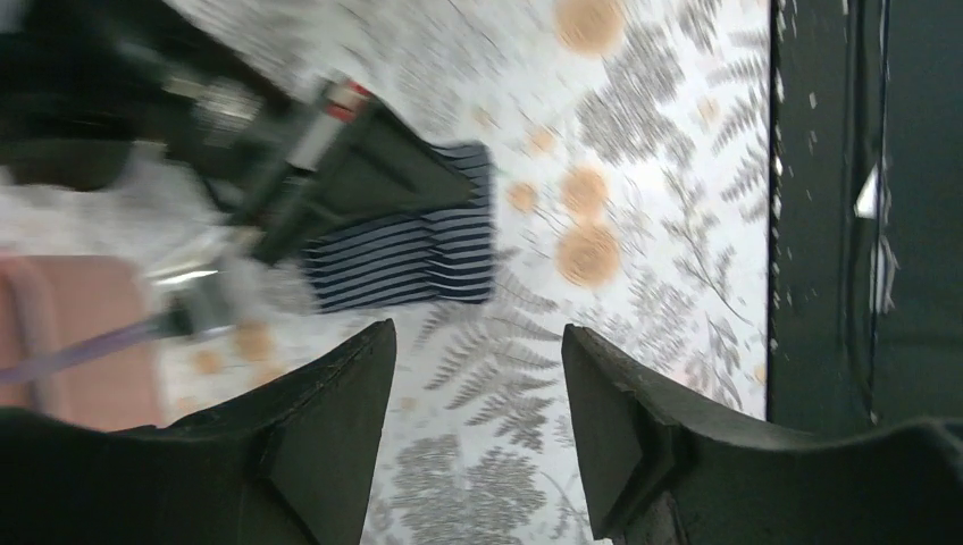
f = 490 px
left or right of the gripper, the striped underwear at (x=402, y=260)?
left

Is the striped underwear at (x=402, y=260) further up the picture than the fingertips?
yes

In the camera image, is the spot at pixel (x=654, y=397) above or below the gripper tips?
below

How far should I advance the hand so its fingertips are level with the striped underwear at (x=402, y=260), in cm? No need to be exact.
approximately 13 cm

